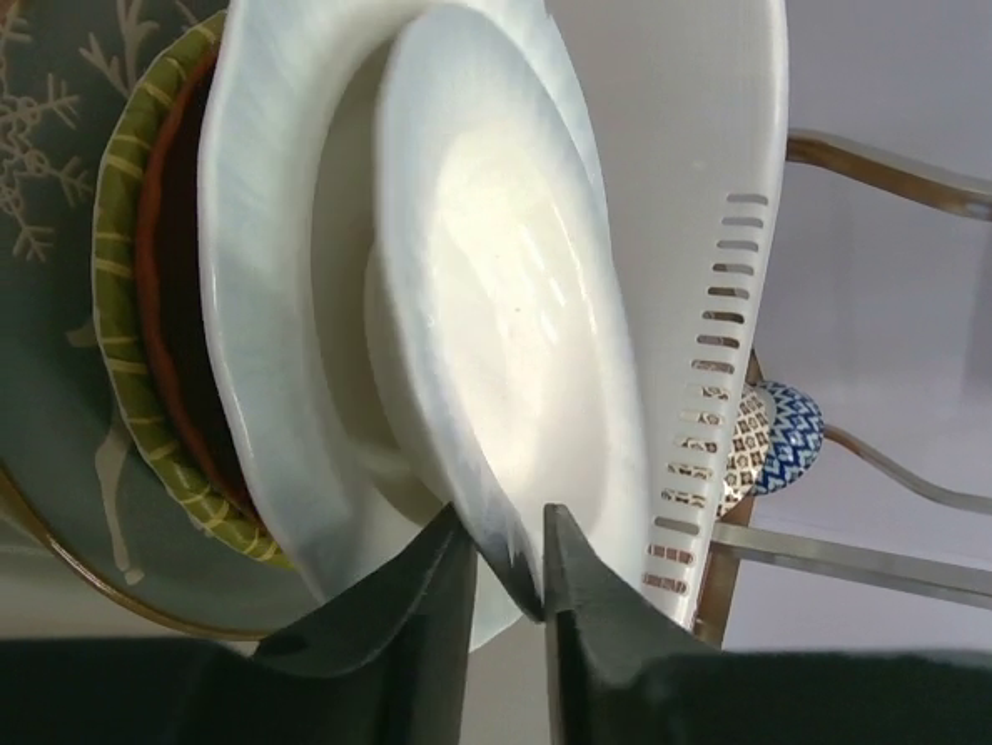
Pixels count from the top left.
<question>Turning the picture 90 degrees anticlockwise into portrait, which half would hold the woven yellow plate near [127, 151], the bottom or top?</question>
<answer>Bottom</answer>
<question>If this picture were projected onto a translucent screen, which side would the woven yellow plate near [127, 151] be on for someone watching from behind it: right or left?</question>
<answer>Right</answer>
